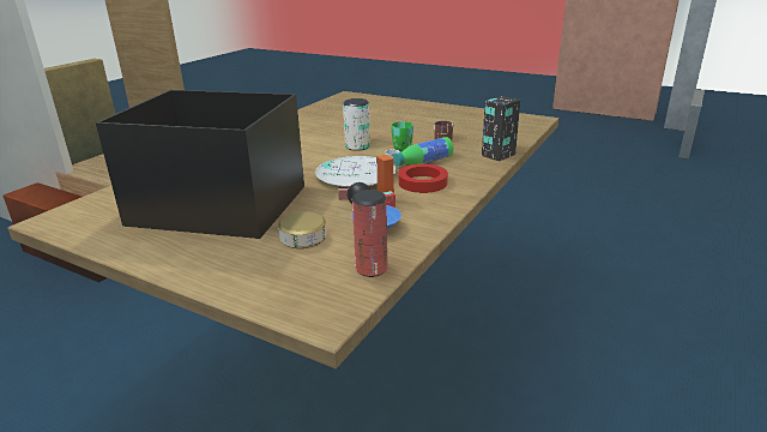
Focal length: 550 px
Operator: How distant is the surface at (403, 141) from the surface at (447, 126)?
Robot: 13.9 cm
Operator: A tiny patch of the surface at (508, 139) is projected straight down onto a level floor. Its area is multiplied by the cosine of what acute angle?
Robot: 90°
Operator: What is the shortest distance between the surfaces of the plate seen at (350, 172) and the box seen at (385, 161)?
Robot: 5.0 cm
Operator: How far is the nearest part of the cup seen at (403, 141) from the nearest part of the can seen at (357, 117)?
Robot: 5.9 cm
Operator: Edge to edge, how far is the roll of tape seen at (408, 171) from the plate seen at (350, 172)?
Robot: 1.1 cm
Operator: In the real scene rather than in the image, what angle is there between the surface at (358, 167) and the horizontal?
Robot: 2°
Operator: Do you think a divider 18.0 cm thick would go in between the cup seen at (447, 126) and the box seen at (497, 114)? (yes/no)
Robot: no
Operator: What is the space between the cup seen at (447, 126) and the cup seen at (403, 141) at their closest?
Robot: 7.9 cm
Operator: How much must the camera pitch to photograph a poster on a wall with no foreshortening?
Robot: 27°
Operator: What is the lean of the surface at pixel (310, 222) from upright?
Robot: 89°
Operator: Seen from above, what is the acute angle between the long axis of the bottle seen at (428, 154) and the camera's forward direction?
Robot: 58°
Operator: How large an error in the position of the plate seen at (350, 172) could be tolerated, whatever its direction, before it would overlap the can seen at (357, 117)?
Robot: 7.5 cm
